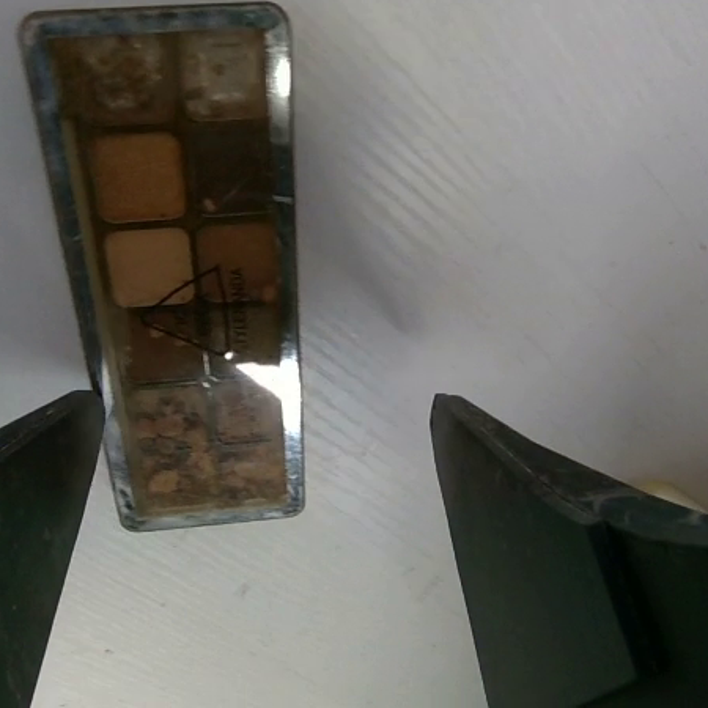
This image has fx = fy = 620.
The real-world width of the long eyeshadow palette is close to 2.1 inches.
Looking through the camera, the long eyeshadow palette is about 5.7 inches away.
